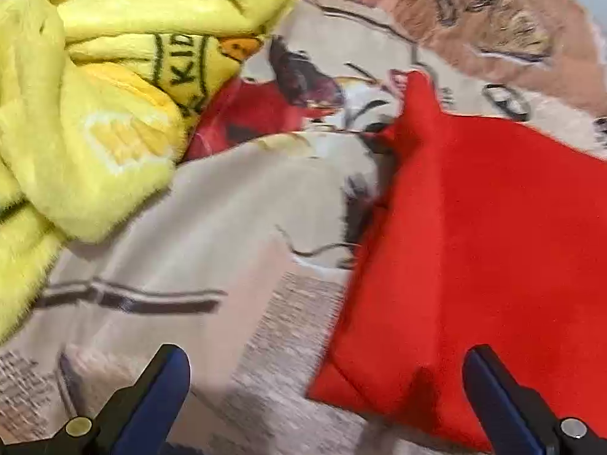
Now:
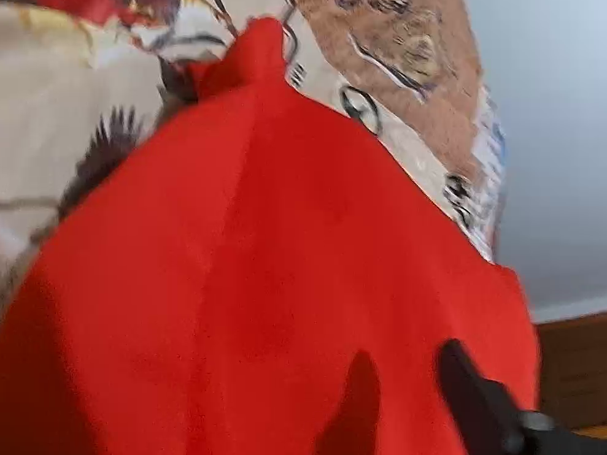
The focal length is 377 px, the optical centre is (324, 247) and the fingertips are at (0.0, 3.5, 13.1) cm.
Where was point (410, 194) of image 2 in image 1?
[565, 158]
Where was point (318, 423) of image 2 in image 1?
[533, 331]
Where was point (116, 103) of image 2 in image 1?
[347, 174]
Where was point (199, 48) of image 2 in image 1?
[373, 113]
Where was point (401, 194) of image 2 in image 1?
[559, 162]
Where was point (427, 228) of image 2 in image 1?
[587, 179]
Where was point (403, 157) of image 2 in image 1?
[554, 125]
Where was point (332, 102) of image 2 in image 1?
[482, 106]
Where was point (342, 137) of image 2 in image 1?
[500, 139]
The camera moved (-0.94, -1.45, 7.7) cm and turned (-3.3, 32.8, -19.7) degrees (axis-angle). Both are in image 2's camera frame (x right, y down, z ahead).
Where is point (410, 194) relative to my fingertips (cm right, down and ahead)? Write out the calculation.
Match in image 1: (565, 158)
Lens distortion: too large to triangulate
Estimated depth ≈ 20.9 cm
Right of the camera = (x - centre x) · depth / focal length = (410 - 324) · 20.9 / 377 = 4.8 cm
Down from the camera = (y - centre y) · depth / focal length = (194 - 247) · 20.9 / 377 = -2.9 cm
From the fingertips = (right, down, depth) - fingertips = (4.8, -2.9, 20.9) - (0.0, 3.5, 13.1) = (4.8, -6.4, 7.8) cm
If I closed now, would that point be between the fingertips? no
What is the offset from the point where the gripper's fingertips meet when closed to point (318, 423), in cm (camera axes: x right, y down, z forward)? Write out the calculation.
Match in image 1: (533, 331)
Lens distortion: too large to triangulate
Estimated depth ≈ 11.1 cm
Right of the camera ≈ -0.2 cm
Down from the camera ≈ 5.6 cm
From the fingertips = (right, down, depth) - fingertips = (-0.2, 5.6, 11.1) - (0.0, 3.5, 13.1) = (-0.2, 2.1, -2.0) cm
If I closed now, would that point be between the fingertips? maybe
